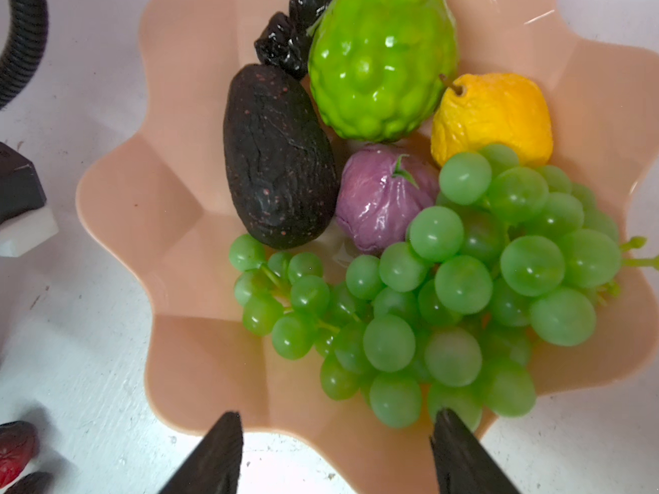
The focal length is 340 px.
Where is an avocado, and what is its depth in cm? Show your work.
Location: (278, 155)
Edge pixels: (256, 64), (298, 245)
Size in pixels = sqrt((298 - 256)^2 + (245 - 64)^2) = 186 px
Physical size: about 8.6 cm
Distance = focal length * physical size / size in pixels = 340 * 8.6 / 186 = 15.7 cm
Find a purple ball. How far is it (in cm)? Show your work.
Location: (385, 191)
Edge pixels: (347, 233), (414, 154)
Size in pixels = sqrt((414 - 347)^2 + (233 - 154)^2) = 104 px
Physical size: about 4.5 cm
Distance = focal length * physical size / size in pixels = 340 * 4.5 / 104 = 14.7 cm
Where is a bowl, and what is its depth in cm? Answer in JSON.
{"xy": [154, 205], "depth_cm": 17.1}
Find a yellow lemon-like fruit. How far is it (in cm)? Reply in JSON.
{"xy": [499, 109], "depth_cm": 13.5}
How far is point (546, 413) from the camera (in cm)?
17.5
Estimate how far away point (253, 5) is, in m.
0.19
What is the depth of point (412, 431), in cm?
14.1
